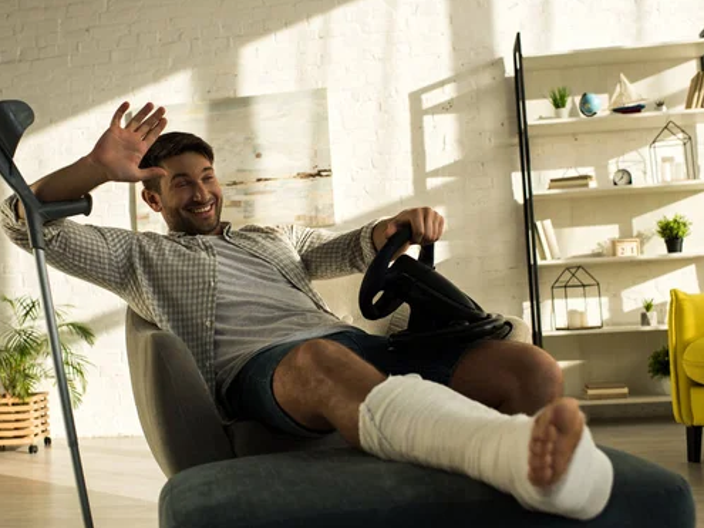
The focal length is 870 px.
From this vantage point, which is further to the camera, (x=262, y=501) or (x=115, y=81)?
(x=115, y=81)

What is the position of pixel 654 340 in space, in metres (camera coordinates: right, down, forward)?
(1.66, 0.42, 4.83)

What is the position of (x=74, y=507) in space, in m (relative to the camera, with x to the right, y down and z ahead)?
(-1.00, 0.87, 3.09)

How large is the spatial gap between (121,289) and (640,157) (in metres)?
3.64

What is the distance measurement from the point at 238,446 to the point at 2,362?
3562 mm

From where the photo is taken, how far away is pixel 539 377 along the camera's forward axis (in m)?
1.61

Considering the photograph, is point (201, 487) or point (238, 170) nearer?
point (201, 487)

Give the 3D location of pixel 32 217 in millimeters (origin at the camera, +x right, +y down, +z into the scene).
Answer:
(-599, -88, 1612)

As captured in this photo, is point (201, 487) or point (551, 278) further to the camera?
point (551, 278)

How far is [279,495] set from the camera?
1166 mm

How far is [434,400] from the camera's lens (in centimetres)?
123

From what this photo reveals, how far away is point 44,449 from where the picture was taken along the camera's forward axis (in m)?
4.77

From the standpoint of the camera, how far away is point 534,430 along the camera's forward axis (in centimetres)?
105

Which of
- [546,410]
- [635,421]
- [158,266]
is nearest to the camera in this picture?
[546,410]

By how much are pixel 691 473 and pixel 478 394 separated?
1.75 metres

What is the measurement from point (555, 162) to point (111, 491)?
297 centimetres

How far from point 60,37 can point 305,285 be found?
3.81 metres

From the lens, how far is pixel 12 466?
4176 mm

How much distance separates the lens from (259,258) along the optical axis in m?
2.16

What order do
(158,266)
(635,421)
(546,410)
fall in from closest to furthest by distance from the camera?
(546,410) → (158,266) → (635,421)

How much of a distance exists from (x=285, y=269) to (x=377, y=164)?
9.68 feet

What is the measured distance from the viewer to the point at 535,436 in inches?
41.2

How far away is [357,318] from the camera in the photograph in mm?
2511
